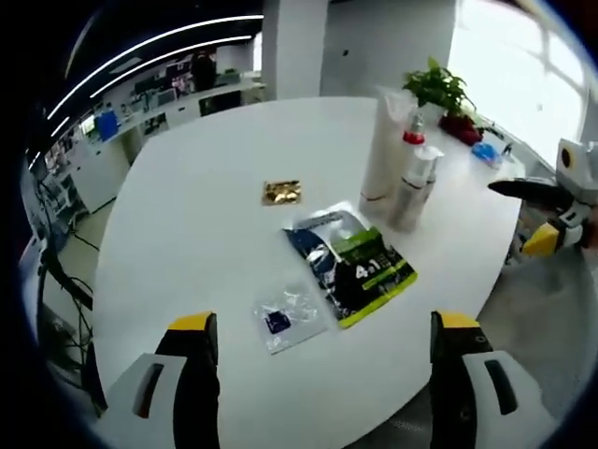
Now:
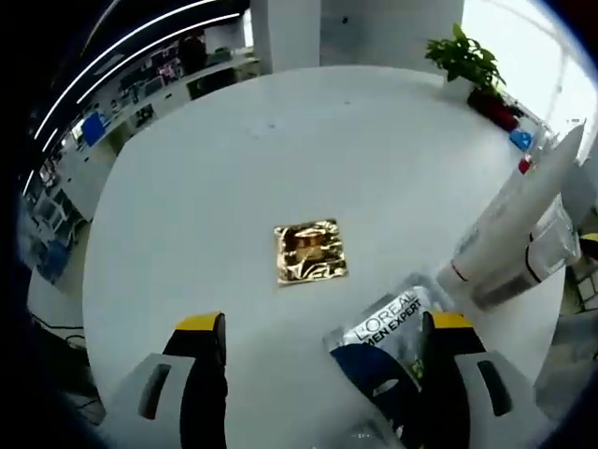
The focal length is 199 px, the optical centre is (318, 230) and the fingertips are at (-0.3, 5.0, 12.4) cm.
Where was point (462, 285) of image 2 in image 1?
[378, 212]
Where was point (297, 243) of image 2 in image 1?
[276, 188]
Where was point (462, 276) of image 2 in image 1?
[368, 197]
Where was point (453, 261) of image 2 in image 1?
[362, 191]
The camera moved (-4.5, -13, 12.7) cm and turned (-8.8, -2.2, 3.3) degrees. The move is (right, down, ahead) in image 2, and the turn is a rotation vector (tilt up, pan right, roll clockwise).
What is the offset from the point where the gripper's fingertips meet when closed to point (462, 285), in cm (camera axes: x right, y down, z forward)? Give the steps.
Match in image 1: (378, 212)
Lens distortion: too large to triangulate
Depth ≈ 14.2 cm
Right of the camera ≈ 13.4 cm
Down from the camera ≈ 5.1 cm
From the fingertips = (right, down, depth) - fingertips = (13.4, 5.1, 14.2) - (-0.3, 5.0, 12.4) = (13.7, 0.1, 1.8) cm
Between the fingers? no
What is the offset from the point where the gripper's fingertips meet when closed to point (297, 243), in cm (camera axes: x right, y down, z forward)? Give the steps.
Match in image 1: (276, 188)
Lens distortion: small
With the camera's turn undone = (276, 188) rotated by (8.8, 2.2, -3.3) degrees = (279, 158)
Shift in y = 158 - 243 = -85 px
Pixels from centre = 158 - 230 = -72 px
Depth = (focal length × move down - pixels from centre × move ahead) / shift = (199 × (-13) - (-72) × 12.7) / (-85) = (-2587 - (-914.4)) / (-85) = -1672.6 / (-85) = 19.7 cm
Right of the camera = (x - centre x) × depth / focal length = (297 - 318) × 19.7 / 199 = -2.1 cm
Down from the camera = (y - centre y) × depth / focal length = (243 - 230) × 19.7 / 199 = 1.3 cm
From the fingertips = (right, down, depth) - fingertips = (-2.1, 1.3, 19.7) - (-0.3, 5.0, 12.4) = (-1.8, -3.7, 7.3) cm
Between the fingers? no
